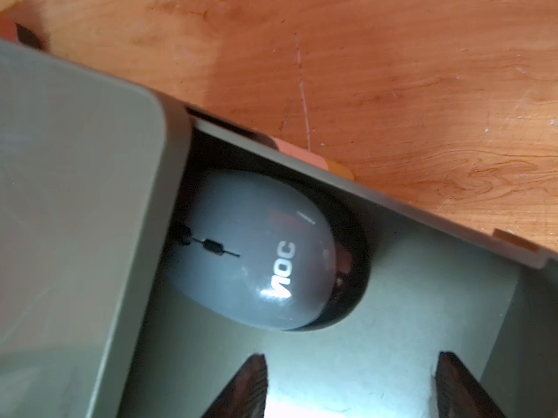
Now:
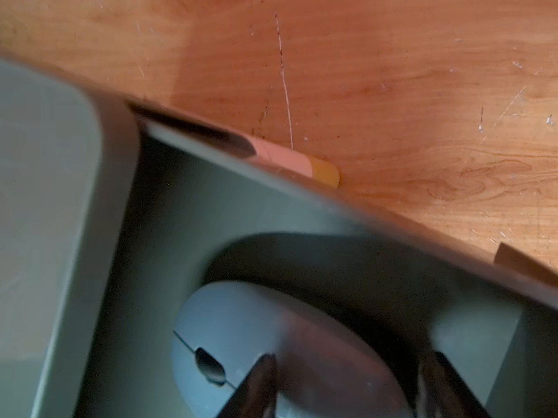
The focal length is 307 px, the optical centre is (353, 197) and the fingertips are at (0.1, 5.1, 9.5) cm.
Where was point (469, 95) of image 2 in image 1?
[475, 100]
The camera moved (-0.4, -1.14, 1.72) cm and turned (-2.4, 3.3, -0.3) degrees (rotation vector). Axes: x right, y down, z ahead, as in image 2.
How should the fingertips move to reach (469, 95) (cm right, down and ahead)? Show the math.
In image 1: (475, 100)
Lens distortion: small
Corrected for the turn = (475, 100) rotated by (2.4, -3.3, 0.3) degrees = (457, 88)
Shift in x = 457 − 469 = -12 px
Pixels from centre = 457 − 353 = 104 px
Depth = (focal length × move right − pixels from centre × move ahead) ÷ shift = (307 × (-0.4) − 104 × 1.72) ÷ (-12) = (-122.8 − 178.88) ÷ (-12) = -301.68 ÷ (-12) = 25.1 cm
Right of the camera ≈ 9.5 cm
Down from the camera ≈ -7.8 cm
From the fingertips = (right, down, depth) − fingertips = (9.5, -7.8, 25.1) − (0.1, 5.1, 9.5) = (9.4, -12.9, 15.6) cm
Between the fingers? no
